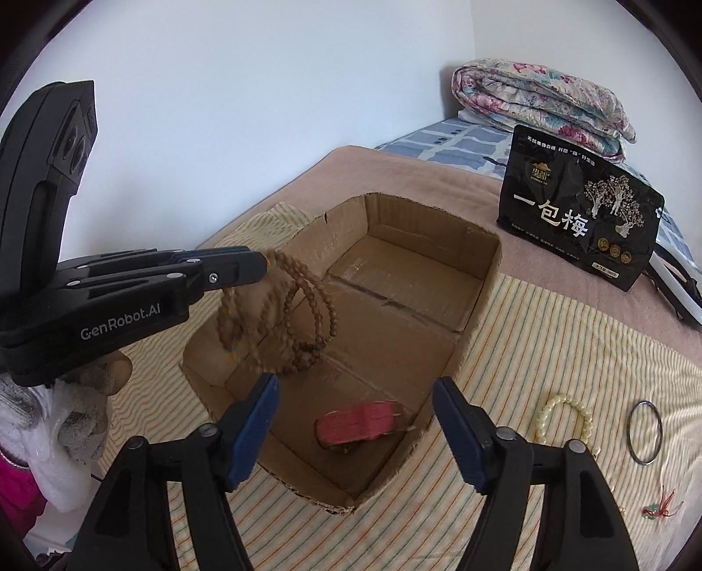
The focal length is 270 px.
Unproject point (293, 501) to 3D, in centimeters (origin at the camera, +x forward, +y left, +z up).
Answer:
(15.9, 4.5, -14.5)

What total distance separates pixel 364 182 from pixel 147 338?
428 millimetres

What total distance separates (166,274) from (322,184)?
42.7 cm

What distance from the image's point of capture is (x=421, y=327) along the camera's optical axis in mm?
237

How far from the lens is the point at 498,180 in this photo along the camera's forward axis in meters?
0.412

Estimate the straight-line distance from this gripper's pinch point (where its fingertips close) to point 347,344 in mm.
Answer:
106

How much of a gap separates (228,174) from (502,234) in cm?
43.9

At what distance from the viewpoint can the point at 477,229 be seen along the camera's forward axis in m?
0.231

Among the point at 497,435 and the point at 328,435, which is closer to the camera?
the point at 497,435

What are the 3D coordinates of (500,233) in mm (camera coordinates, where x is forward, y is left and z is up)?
(319, -200, 98)

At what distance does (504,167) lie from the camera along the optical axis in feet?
1.575

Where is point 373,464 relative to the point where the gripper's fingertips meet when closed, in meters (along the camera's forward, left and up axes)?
(0.039, -0.013, -0.076)

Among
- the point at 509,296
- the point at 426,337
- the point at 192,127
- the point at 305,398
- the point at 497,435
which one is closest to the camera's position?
the point at 497,435

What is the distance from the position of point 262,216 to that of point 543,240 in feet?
1.358

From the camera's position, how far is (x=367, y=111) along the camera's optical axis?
0.560 metres

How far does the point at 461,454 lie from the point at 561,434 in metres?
0.164

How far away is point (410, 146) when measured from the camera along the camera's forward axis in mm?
607

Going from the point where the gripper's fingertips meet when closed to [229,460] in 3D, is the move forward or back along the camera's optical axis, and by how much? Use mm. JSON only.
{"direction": "back", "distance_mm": 66}

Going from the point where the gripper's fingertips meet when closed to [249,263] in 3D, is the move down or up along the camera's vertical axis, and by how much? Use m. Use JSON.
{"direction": "up", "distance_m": 0.059}

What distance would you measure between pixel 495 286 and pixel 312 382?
20.9cm

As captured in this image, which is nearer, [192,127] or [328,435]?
[328,435]

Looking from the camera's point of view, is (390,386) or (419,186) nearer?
(390,386)

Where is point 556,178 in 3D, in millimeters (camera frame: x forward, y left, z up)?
(236, -252, 157)

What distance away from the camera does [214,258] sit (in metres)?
0.118

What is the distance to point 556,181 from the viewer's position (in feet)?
0.780

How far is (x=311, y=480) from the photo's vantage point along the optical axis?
0.144 meters

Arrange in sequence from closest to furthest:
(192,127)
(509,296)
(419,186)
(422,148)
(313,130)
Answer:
(509,296)
(192,127)
(419,186)
(313,130)
(422,148)
